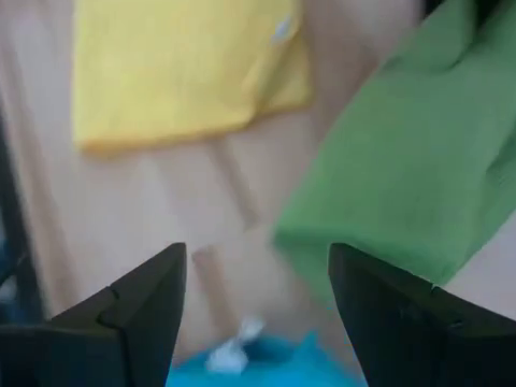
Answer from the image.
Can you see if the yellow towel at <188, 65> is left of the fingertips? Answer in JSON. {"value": true}
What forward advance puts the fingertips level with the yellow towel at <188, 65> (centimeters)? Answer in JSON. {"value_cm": 12.7}
